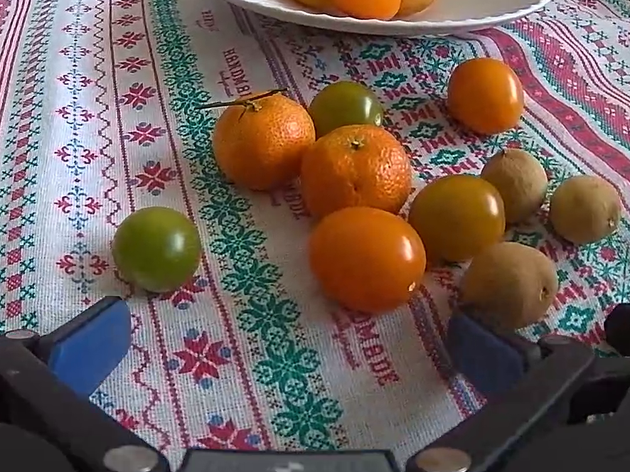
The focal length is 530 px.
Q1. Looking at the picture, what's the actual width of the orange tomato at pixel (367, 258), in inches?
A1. 1.4 in

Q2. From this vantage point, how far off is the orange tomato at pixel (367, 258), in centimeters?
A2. 14.7 cm

